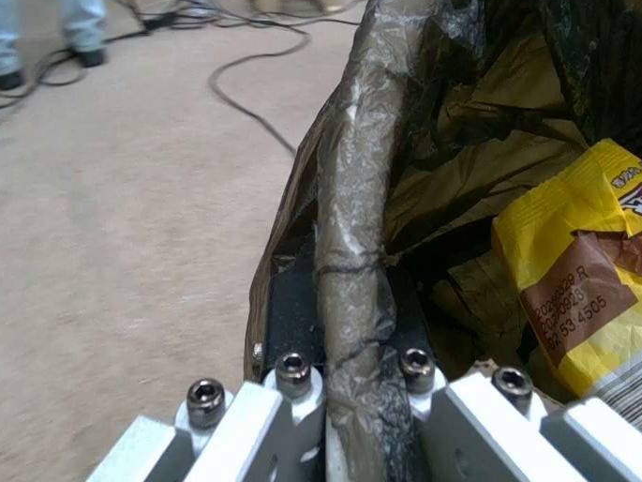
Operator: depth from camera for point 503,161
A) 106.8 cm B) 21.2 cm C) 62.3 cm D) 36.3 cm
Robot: B
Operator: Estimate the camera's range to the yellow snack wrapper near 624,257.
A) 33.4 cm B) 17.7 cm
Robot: B
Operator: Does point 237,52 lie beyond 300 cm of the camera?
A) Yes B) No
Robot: B
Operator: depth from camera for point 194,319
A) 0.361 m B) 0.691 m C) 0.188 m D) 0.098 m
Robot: B
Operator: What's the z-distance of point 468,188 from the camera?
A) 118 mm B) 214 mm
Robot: B
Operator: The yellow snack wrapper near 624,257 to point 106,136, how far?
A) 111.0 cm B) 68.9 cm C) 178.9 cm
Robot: A
